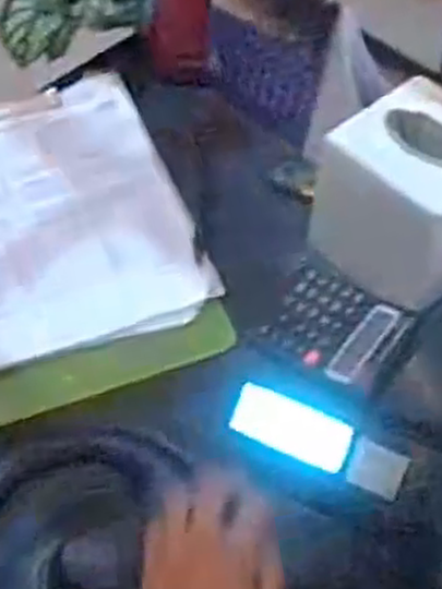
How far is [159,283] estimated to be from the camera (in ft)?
2.49

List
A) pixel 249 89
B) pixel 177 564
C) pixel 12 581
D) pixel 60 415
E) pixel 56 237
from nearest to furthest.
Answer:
pixel 177 564 → pixel 12 581 → pixel 60 415 → pixel 56 237 → pixel 249 89

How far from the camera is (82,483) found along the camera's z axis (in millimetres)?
673

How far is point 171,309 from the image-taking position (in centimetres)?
74.3

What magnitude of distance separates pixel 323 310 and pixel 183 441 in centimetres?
16.3

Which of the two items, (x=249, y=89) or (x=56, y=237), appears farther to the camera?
(x=249, y=89)

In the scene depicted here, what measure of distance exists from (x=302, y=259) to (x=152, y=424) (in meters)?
0.20

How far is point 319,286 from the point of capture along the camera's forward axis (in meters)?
0.74

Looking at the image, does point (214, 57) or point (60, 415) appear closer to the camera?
point (60, 415)

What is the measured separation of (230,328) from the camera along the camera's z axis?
0.73 metres

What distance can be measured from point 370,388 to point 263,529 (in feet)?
0.55

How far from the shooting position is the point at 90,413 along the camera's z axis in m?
0.70

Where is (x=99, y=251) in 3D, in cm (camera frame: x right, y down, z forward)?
(-11.0, -3.9, 78.0)

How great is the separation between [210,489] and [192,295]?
0.21m

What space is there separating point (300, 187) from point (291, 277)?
0.11 meters

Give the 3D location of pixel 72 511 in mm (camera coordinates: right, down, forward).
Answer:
(-114, 167, 663)

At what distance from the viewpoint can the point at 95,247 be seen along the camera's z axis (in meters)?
0.78

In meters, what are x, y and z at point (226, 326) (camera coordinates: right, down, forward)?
(0.005, 0.028, 0.733)

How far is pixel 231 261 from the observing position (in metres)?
0.77

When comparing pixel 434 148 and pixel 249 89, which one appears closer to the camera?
pixel 434 148

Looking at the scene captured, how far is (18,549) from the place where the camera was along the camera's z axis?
0.64m

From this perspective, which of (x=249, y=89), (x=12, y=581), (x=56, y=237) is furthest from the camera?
(x=249, y=89)

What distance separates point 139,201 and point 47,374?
0.20 meters
